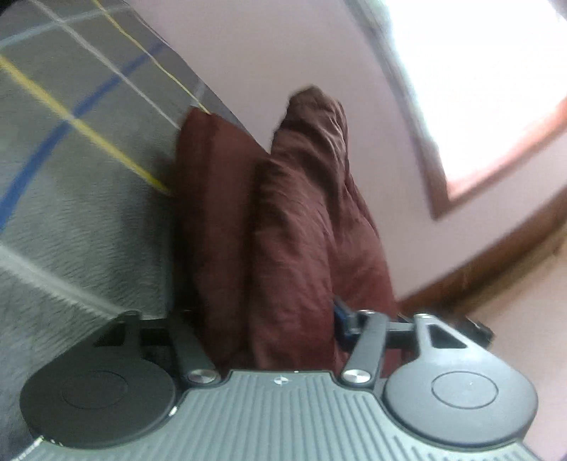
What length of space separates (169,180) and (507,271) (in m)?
1.925

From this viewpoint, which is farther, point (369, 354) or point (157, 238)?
point (157, 238)

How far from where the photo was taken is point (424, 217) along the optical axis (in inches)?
32.37

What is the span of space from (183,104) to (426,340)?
1.226ft

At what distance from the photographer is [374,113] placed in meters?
0.538

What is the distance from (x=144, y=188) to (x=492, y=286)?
6.256 ft

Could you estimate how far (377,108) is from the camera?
0.529m

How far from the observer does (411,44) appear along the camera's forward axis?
0.435 m

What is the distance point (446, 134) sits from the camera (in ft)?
2.162

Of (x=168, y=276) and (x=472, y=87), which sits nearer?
(x=168, y=276)

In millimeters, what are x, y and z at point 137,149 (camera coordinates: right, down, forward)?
(-125, -77, 191)

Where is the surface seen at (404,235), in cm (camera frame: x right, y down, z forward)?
(42.6, -1.3, 86.2)

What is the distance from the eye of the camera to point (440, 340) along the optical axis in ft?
0.255

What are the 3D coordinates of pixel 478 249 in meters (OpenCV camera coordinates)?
(0.984, 0.051, 1.064)

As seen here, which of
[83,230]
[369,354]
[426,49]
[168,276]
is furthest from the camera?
[426,49]

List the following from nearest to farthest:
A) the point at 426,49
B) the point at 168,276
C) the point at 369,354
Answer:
1. the point at 369,354
2. the point at 168,276
3. the point at 426,49

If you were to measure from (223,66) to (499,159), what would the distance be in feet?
3.176

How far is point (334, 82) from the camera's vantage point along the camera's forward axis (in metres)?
0.475

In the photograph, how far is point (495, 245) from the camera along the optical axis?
1086 mm

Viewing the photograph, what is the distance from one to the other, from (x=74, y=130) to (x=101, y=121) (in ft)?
0.111

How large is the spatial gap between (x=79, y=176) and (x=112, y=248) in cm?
5.4

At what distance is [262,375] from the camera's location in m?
0.062

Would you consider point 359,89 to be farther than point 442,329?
Yes
